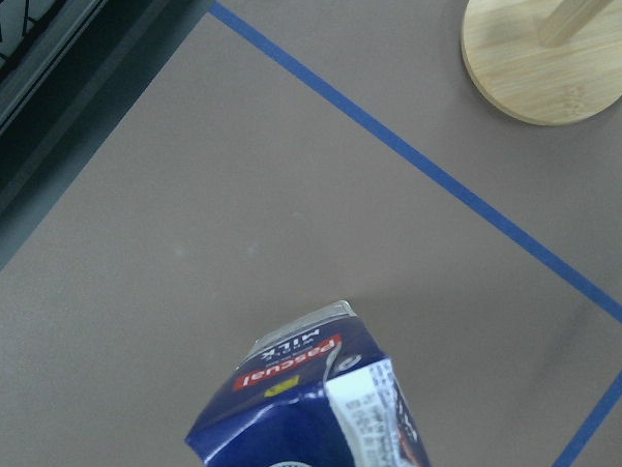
### Quick one: the milk at x=311, y=417 or the spot at pixel x=291, y=157, which is farther out from the camera?
the spot at pixel x=291, y=157

### How far away from the viewer does the spot at pixel x=473, y=461 sit? Measure in m. Round it.
0.33 m

### Distance of the spot at pixel x=403, y=33 from the lens? Measure in m. Round it.
0.35 m

### How far is the spot at pixel x=49, y=279 from where the picture was taken? Measure in m. Round it.
0.34 m

### distance the milk at x=311, y=417 and the spot at pixel x=403, y=33
Measure in m. Round it.
0.29 m

